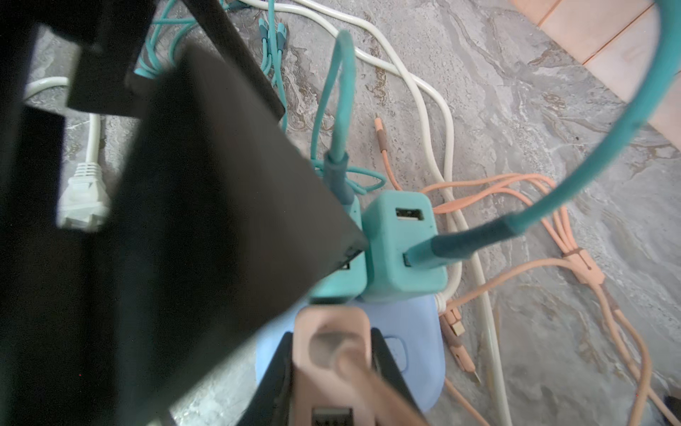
Could you tell me how far apart the point at (479, 162) and the point at (498, 58) really are? No need to be exact. Tell me briefly.
I'd say 14 cm.
Could you tell me how far apart the point at (386, 327) and the point at (475, 147) really are? No need to be exact. Tell me briefly.
I'd say 18 cm.
Could you tell me how far apart the point at (503, 181) and the point at (78, 170) really are? No need to be exact. Tell me briefly.
I'd say 32 cm.
Tell me the distance from the viewpoint to the point at (498, 58). No need to be exact. Tell me briefly.
I'd say 26 cm.
Is the camera more than 9 cm away from the point at (428, 137)? (Y/N)
Y.
Can you tell if the point at (479, 162) is more than 8.5 cm away from the camera? (Y/N)
Y.
